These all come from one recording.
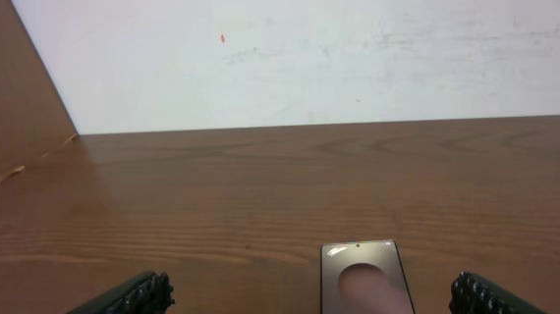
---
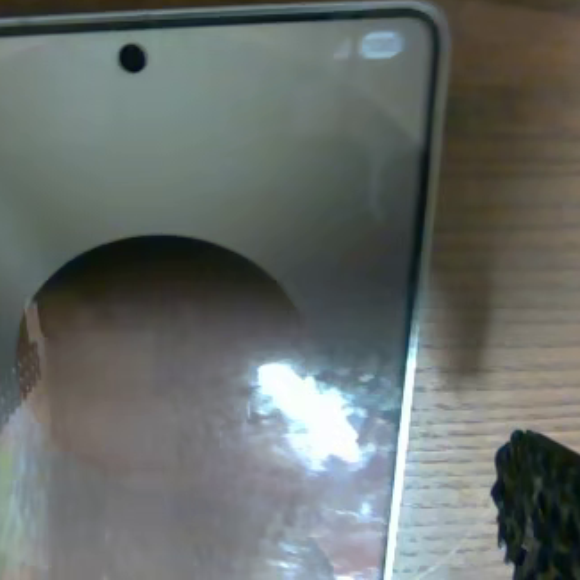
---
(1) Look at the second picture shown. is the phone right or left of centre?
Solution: Left.
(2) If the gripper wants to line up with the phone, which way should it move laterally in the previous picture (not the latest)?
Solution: Right.
